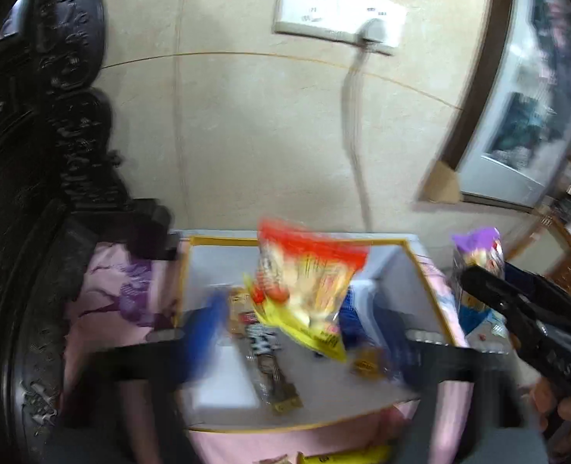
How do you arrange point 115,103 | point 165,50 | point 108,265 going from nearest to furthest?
point 165,50 → point 115,103 → point 108,265

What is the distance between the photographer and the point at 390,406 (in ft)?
0.574

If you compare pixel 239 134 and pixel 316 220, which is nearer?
pixel 239 134

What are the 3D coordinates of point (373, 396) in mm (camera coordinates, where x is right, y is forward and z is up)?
(126, 270, -244)

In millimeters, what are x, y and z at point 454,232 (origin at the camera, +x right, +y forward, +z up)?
(510, 588, -5)

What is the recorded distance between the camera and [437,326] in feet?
0.849

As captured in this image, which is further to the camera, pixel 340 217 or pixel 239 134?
pixel 340 217

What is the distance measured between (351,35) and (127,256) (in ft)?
1.709

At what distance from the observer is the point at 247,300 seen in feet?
1.085

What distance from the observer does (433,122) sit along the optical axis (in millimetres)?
337

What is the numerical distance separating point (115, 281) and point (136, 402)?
216 millimetres

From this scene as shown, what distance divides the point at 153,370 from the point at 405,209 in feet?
1.782

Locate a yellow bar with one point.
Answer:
(344, 459)

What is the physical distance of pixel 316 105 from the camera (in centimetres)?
31.4

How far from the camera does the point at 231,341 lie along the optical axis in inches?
12.39

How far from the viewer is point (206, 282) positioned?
1.146ft

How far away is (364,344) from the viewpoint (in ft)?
1.078

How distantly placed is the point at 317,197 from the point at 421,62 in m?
0.314
